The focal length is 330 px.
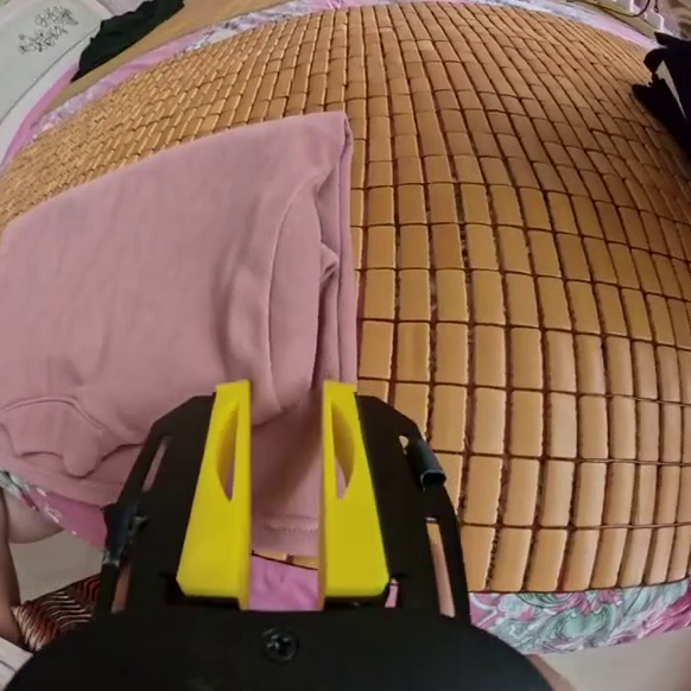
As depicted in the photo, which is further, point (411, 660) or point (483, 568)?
point (483, 568)

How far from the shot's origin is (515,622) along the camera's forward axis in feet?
0.577

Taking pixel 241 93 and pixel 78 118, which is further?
pixel 78 118

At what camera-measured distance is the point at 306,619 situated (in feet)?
0.142

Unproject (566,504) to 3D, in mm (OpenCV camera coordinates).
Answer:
(161, 103, 193)

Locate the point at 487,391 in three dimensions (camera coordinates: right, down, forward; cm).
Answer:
(10.2, 3.0, 22.8)

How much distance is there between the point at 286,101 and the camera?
15.87 inches

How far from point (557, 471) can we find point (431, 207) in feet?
0.775

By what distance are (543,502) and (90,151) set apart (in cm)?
87.6

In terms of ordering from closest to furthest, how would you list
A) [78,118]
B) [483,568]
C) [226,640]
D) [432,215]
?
[226,640] → [483,568] → [432,215] → [78,118]

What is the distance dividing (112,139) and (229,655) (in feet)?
2.540

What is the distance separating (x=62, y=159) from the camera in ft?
1.729

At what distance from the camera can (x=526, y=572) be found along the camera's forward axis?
18.1 cm

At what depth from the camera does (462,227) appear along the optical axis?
0.279 metres

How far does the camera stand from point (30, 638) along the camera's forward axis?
18.6cm

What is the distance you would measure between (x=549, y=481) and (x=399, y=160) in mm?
311

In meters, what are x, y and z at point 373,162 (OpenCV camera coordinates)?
(0.035, -0.190, 0.325)

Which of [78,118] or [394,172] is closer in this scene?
[394,172]

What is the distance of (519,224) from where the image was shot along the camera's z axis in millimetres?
270

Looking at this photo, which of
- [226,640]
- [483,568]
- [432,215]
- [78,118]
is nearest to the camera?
[226,640]

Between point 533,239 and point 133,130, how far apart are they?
66.9cm

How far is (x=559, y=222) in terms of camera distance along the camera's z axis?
0.267m

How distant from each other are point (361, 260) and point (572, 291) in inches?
7.05
